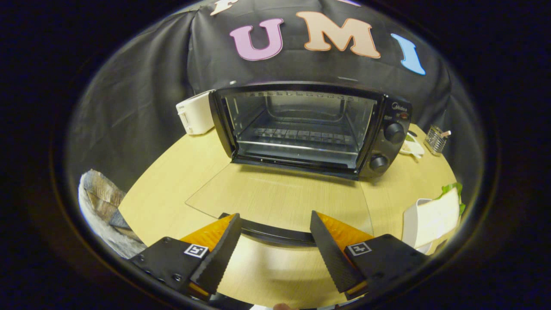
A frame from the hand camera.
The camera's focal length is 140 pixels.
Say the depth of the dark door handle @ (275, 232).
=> 15.8 cm
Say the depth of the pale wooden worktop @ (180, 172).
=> 31.9 cm
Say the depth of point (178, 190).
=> 26.9 cm
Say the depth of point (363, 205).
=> 20.4 cm
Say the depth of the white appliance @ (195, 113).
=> 41.9 cm
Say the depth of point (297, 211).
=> 21.4 cm
